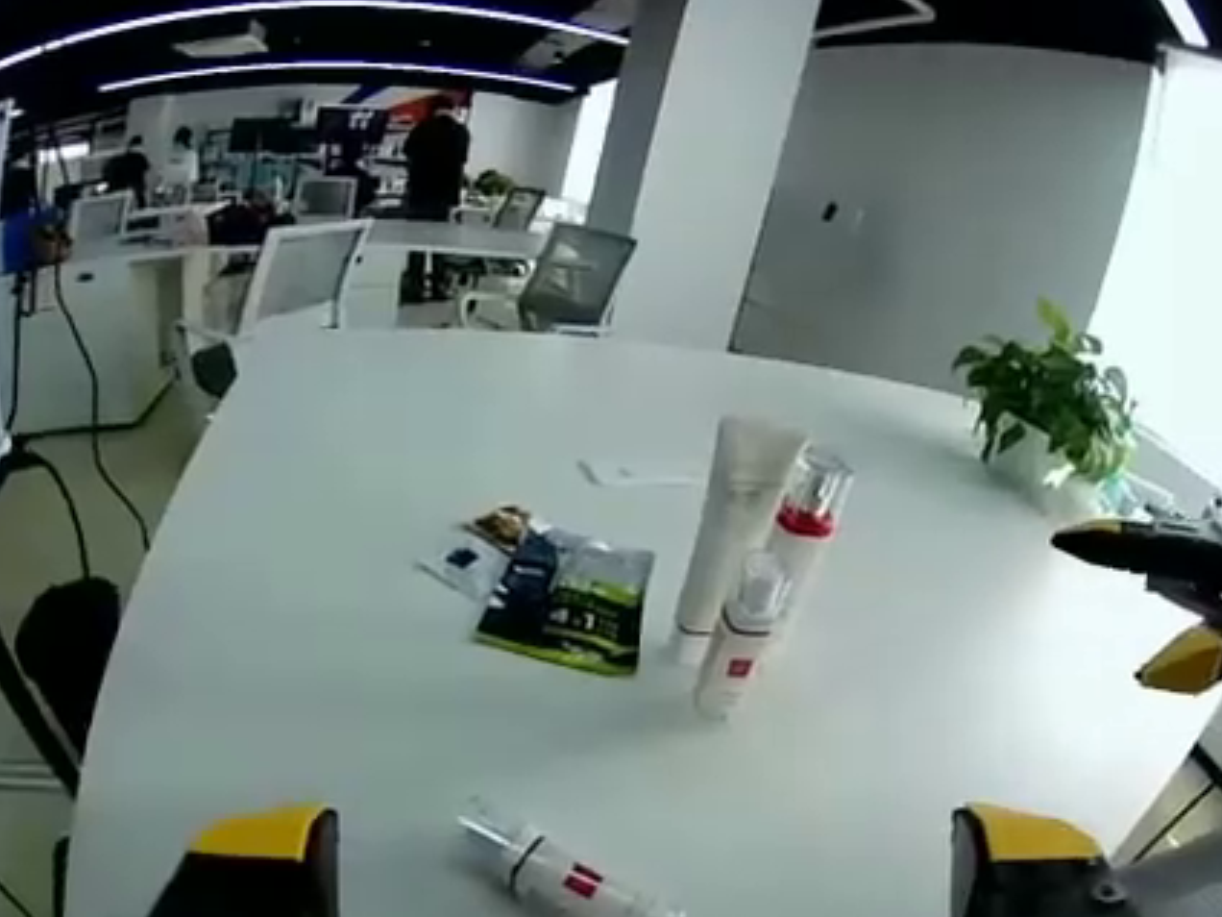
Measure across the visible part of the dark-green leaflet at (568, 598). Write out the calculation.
Real size: about 11.8 cm
Opposite edges: (497, 580), (642, 617)
Size in the image = sqrt((642 - 497)^2 + (617 - 580)^2) = 150 px
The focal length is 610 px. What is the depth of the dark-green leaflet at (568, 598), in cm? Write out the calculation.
Depth = focal length * real size / size in the image = 610 * 11.8 / 150 = 48.0 cm
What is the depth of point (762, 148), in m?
2.58
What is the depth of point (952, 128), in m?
2.33
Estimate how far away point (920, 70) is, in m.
2.39
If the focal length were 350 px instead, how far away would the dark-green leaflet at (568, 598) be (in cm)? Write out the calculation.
Depth = focal length * real size / size in the image = 350 * 11.8 / 150 = 27.5 cm
